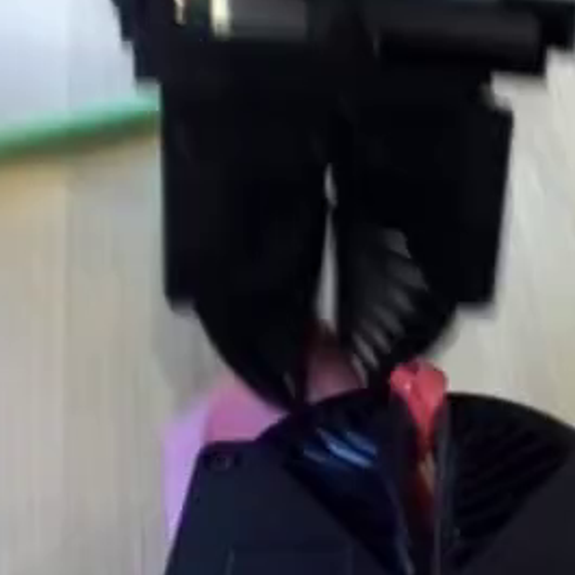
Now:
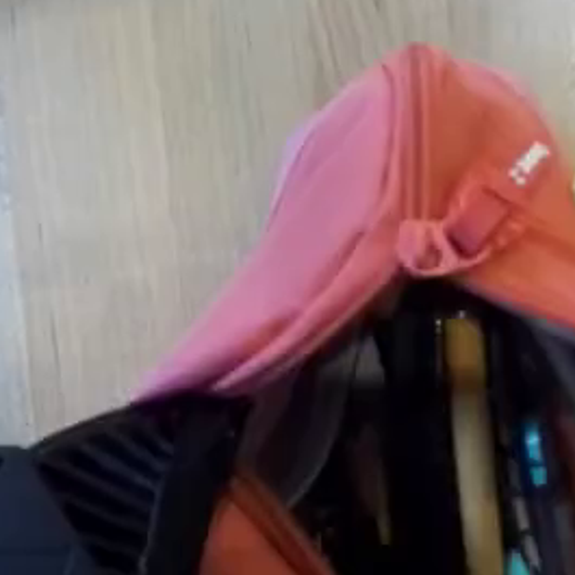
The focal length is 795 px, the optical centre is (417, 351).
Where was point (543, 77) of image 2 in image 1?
hidden
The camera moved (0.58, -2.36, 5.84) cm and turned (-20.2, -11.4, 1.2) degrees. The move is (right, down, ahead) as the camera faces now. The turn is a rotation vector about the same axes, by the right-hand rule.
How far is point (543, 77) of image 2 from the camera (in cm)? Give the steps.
Same point in image 1: hidden, so can't triangulate
Depth ≈ 25.4 cm
